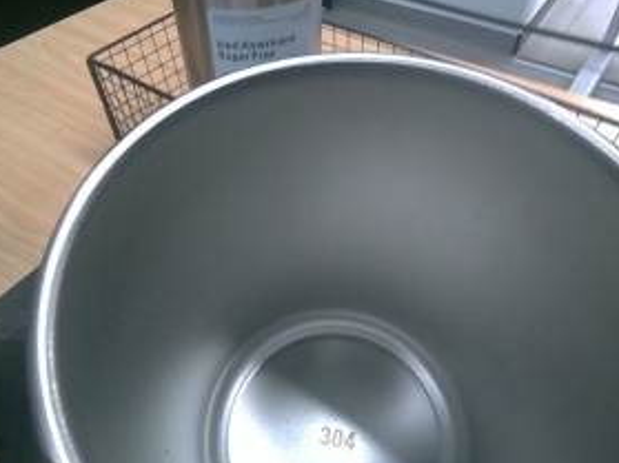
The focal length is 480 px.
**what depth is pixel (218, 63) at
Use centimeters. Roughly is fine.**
27

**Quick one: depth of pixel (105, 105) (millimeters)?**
354

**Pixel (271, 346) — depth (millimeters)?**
120

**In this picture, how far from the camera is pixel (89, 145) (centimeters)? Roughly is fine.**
39

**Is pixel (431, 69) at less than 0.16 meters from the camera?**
yes

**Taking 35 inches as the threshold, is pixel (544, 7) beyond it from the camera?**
yes

